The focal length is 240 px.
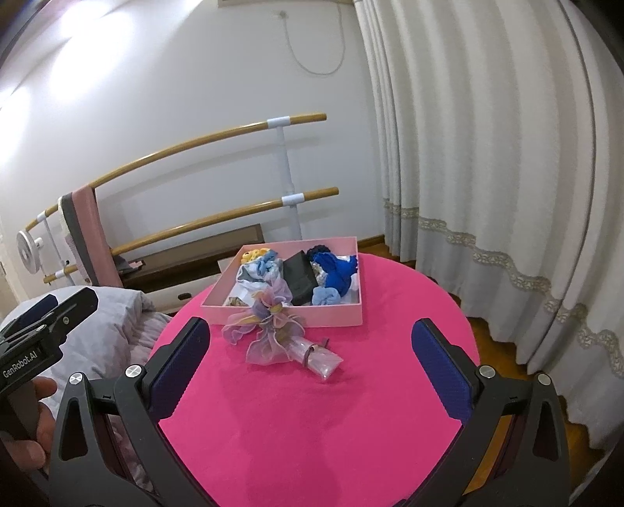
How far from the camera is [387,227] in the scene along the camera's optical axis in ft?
6.012

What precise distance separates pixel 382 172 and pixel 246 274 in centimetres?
147.6

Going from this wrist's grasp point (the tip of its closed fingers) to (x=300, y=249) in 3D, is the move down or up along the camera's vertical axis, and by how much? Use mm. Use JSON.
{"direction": "up", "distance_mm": 42}

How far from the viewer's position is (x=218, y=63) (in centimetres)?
114.3

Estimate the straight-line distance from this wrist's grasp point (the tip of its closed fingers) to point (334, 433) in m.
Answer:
0.200

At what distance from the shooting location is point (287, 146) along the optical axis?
154.1 cm

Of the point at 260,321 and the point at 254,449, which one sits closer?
the point at 254,449

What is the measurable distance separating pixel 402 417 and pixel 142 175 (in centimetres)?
183.5

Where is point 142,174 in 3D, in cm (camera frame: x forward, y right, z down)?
(131.8, -116.5, -53.6)

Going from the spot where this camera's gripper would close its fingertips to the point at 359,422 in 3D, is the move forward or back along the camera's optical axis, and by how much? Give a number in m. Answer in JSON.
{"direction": "forward", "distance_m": 0.101}

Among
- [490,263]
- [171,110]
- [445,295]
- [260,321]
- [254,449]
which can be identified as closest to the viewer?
[254,449]

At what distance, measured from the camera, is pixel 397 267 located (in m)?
0.500

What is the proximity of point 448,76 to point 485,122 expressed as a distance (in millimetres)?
283

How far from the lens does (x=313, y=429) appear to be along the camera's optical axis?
23.1 centimetres

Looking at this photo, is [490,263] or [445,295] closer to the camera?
[445,295]

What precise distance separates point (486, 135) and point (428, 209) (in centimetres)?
61.2

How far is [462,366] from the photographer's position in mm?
67

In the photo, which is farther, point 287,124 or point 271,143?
point 271,143

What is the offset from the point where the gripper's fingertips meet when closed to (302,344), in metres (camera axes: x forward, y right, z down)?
(0.196, -0.012, 0.095)

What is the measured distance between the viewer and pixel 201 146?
4.499 ft

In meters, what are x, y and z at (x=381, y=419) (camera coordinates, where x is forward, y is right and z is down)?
(0.227, 0.086, 0.200)

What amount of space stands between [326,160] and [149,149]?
1.268 meters

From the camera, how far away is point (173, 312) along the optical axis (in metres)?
1.448

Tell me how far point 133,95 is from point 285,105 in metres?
1.098

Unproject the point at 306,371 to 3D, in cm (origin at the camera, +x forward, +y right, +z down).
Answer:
(31.1, -0.4, 16.9)

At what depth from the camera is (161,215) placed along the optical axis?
1.483 metres

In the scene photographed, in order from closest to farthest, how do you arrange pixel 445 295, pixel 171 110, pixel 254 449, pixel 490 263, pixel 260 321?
pixel 254 449 → pixel 260 321 → pixel 445 295 → pixel 490 263 → pixel 171 110
